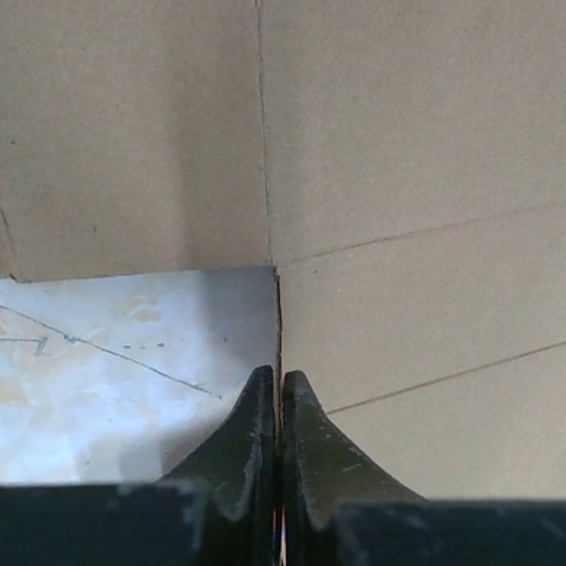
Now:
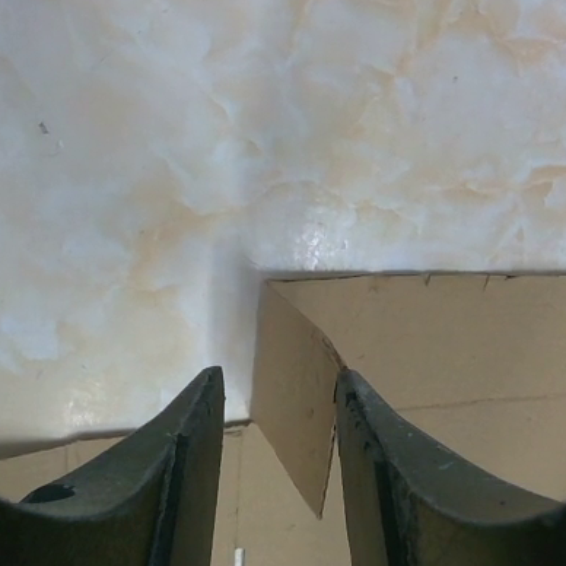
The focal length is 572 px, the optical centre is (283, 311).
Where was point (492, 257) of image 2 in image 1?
out of view
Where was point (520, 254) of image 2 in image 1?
out of view
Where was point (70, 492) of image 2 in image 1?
on the gripper
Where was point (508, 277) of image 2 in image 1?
out of view
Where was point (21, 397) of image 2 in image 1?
out of view
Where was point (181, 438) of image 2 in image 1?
on the gripper
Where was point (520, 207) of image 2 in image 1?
out of view
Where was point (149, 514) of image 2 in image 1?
on the gripper
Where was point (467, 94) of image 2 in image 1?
out of view
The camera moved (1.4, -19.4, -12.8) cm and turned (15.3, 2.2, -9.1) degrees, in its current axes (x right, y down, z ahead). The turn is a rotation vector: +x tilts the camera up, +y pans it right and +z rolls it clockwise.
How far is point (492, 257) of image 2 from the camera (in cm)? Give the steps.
Same point in image 1: out of view, so can't triangulate
Depth by eye ≈ 22.8 cm
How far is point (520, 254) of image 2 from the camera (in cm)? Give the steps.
Same point in image 1: out of view, so can't triangulate
Depth by eye ≈ 23.2 cm
